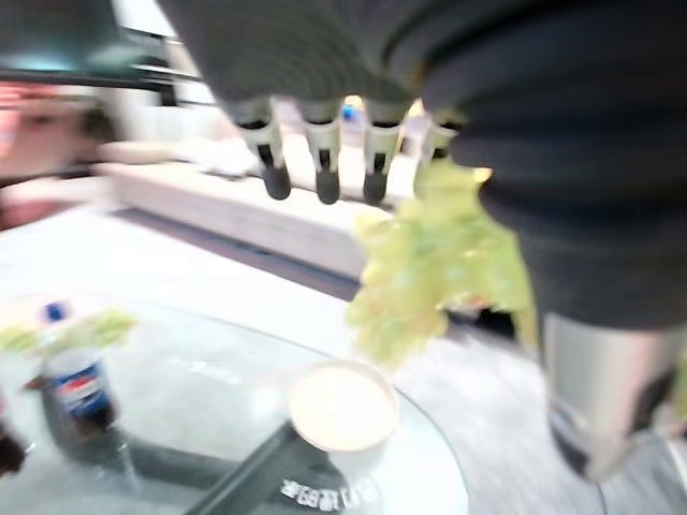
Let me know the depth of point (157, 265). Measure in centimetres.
approximately 163.3 cm
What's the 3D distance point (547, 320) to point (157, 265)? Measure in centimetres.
approximately 183.9 cm
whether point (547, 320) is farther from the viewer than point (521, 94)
yes
